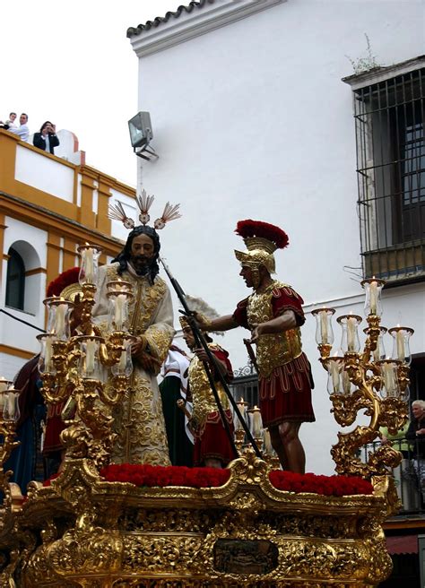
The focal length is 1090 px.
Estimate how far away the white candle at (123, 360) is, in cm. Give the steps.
Edges: (124, 349), (122, 374)
Real size: about 14.0 cm
Apparent size = sqrt((124 - 122)^2 + (374 - 349)^2) = 25 px
Depth = focal length * real size / apparent size = 1090 * 14.0 / 25 = 610.4 cm
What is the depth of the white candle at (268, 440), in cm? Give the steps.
Edges: (265, 429), (271, 456)
Real size: about 20.4 cm
Apparent size = sqrt((271 - 265)^2 + (456 - 429)^2) = 28 px
Depth = focal length * real size / apparent size = 1090 * 20.4 / 28 = 794.1 cm
